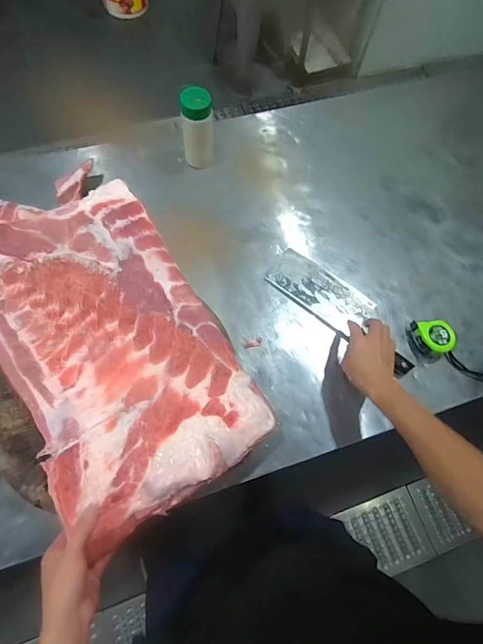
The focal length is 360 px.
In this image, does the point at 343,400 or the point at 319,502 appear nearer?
the point at 343,400

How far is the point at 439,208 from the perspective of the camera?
0.83 metres

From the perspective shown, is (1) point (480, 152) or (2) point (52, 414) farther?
(1) point (480, 152)

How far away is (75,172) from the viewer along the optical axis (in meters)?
0.74

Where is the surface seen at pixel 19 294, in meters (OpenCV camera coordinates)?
(-0.361, -0.045, 0.578)

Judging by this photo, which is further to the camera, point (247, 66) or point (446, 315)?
point (247, 66)

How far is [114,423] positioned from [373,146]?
83.8cm

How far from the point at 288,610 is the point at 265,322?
17.51 inches

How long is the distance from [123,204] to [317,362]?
18.44 inches

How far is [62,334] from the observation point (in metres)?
0.56

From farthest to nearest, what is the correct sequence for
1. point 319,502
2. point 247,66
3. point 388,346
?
point 247,66
point 319,502
point 388,346

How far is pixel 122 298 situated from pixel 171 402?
0.626ft

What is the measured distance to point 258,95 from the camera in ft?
6.40

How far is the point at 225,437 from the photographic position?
52.3 centimetres

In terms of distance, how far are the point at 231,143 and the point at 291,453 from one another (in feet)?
2.33

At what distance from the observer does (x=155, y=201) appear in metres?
0.80

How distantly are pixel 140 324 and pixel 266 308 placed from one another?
0.26m

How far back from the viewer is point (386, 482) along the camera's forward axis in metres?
1.14

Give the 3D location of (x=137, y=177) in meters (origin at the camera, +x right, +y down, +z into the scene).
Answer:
(-0.239, -0.332, 0.815)

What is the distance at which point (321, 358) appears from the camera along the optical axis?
678 mm

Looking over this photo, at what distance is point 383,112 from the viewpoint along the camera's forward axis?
89.7 centimetres

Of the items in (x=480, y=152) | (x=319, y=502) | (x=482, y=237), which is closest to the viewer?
(x=482, y=237)

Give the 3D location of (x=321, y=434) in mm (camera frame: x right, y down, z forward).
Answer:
(145, 204, 645)
